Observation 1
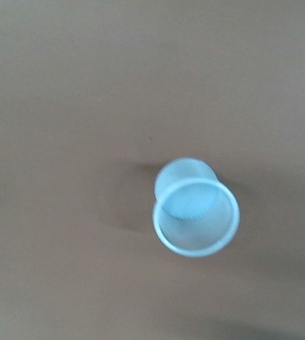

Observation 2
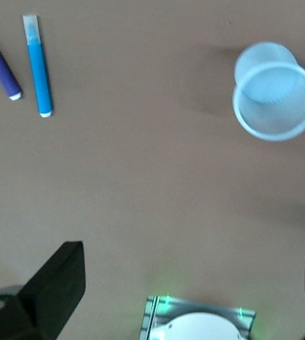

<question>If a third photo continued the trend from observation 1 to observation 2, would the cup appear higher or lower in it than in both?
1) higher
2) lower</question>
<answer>1</answer>
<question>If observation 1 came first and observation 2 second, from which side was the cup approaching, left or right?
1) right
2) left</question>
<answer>2</answer>
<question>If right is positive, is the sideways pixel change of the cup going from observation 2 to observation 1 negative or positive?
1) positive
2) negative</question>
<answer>2</answer>
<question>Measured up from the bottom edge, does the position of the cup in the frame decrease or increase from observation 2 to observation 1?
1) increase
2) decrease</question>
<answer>2</answer>
